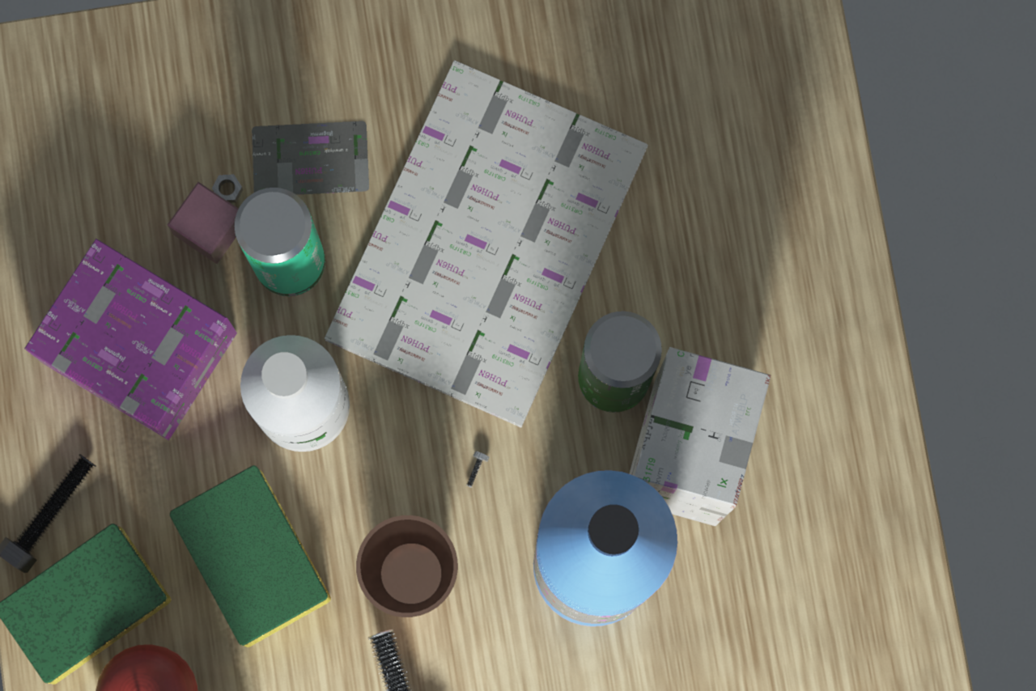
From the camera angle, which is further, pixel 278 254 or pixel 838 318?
pixel 838 318

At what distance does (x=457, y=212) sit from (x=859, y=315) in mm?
308

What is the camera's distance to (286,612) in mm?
1651

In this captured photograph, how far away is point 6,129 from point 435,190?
0.326m

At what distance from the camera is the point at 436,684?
1.681m

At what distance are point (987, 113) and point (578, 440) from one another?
40.79 inches

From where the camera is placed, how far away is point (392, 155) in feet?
5.722

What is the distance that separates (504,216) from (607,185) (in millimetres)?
80

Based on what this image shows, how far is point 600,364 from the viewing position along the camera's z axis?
5.196 ft

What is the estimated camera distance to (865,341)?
172.4 cm

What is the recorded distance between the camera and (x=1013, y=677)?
2472mm

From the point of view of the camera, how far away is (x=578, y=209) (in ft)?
5.670

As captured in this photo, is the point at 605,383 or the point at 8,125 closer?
the point at 605,383

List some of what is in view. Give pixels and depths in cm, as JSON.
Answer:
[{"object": "box", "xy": [699, 434], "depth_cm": 155.4}]

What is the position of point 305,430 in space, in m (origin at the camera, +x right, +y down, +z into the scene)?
(-0.146, 0.059, 1.604)

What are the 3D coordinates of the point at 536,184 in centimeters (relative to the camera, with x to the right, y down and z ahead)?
(1.4, -12.0, 173.1)

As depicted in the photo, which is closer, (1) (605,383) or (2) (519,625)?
(1) (605,383)

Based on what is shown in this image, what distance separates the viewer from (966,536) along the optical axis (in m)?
2.496
